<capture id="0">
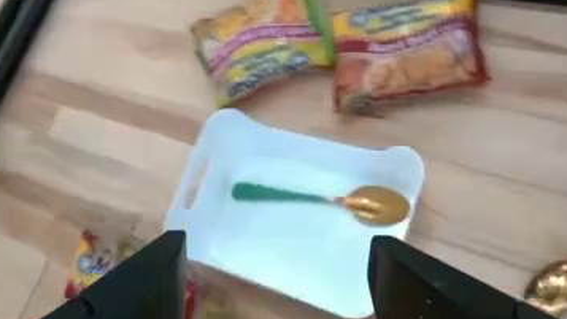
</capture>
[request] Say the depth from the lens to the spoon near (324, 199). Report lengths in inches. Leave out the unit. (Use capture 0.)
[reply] 19.3
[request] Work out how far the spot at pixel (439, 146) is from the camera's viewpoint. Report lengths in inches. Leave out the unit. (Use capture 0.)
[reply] 19.3
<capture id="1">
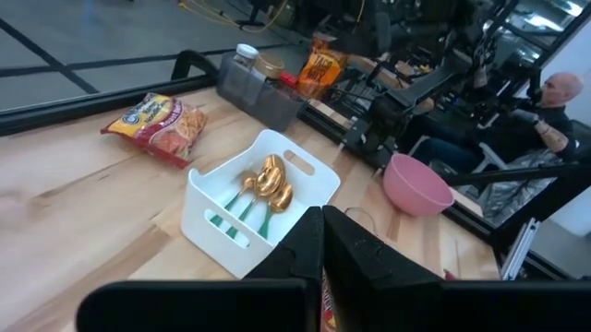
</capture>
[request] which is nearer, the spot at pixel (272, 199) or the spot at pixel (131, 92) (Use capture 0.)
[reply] spot at pixel (272, 199)
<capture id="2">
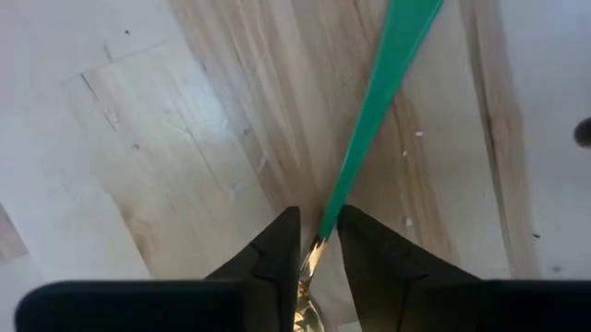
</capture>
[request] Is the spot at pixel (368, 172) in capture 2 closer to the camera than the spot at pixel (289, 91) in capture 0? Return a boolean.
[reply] true
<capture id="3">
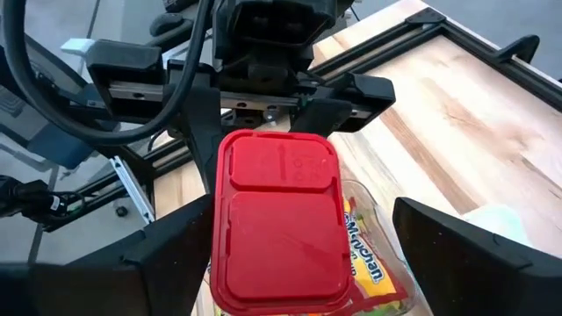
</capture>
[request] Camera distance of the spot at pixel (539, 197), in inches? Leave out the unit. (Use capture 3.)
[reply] 15.5
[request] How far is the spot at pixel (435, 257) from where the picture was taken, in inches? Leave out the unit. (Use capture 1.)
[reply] 21.5
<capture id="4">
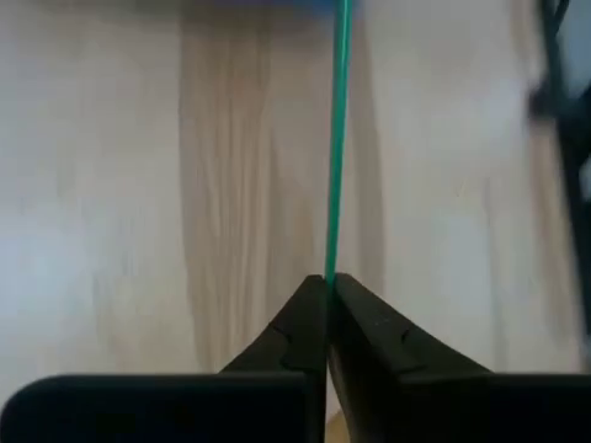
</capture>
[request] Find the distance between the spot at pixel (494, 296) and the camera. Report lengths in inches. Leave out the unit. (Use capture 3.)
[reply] 2.5
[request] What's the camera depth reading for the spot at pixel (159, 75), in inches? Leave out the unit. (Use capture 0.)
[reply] 24.1
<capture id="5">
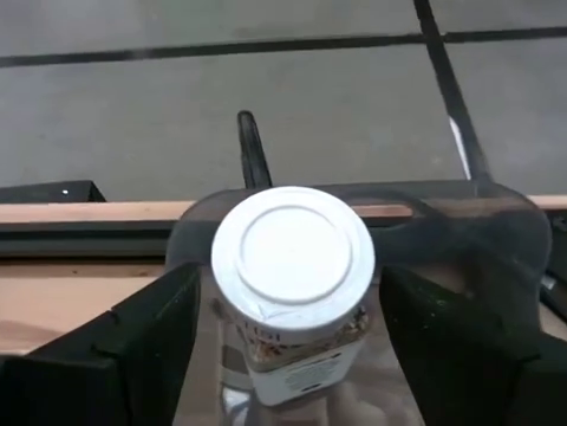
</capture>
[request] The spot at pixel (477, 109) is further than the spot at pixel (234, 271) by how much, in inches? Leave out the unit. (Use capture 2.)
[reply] 1.2
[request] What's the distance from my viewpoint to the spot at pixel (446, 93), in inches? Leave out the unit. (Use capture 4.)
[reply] 9.5
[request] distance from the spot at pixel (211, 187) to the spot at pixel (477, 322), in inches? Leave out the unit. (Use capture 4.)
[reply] 6.4
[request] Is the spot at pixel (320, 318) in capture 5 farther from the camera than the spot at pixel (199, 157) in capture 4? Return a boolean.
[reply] false
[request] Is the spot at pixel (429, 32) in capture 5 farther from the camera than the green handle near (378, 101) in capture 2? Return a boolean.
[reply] true
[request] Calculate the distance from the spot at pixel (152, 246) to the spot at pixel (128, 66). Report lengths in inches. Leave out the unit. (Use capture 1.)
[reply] 97.0
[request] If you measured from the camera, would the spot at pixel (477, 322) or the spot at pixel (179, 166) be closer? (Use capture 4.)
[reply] spot at pixel (179, 166)
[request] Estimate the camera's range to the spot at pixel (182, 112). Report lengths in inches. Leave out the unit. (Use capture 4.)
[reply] 7.7
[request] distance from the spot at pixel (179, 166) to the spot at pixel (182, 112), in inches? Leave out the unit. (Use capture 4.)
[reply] 1.1
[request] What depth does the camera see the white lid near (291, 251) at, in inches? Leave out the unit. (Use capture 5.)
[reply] 4.2
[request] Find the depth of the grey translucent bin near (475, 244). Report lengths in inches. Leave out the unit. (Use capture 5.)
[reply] 7.2
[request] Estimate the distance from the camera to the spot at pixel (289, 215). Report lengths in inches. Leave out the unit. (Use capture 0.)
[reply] 19.6
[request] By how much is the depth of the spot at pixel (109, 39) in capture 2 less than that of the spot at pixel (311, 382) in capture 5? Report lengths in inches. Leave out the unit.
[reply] 2.4
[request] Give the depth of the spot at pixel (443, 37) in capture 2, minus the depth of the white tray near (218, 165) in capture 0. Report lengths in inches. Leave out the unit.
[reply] -16.1
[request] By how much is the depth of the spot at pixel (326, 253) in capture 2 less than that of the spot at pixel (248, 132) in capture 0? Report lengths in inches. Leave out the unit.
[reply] 14.8
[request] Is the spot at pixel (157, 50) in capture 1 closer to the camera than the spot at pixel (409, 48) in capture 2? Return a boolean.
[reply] false
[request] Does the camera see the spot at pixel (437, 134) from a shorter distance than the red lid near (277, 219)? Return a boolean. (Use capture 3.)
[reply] false
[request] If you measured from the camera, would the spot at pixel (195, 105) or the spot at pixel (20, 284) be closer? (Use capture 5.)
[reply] spot at pixel (20, 284)
